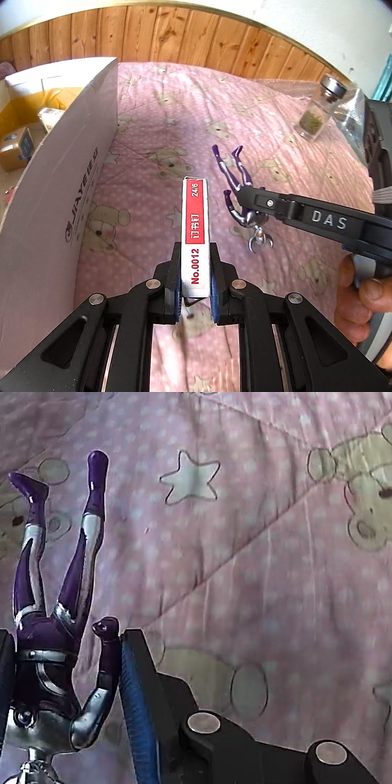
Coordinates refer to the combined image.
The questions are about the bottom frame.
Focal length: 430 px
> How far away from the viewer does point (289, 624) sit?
15.8cm.
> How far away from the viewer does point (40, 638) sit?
11.3cm.
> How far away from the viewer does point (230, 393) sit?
20.1cm.
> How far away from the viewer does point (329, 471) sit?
17.6cm.
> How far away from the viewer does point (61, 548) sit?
19.0cm.
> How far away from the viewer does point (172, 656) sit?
16.3cm.
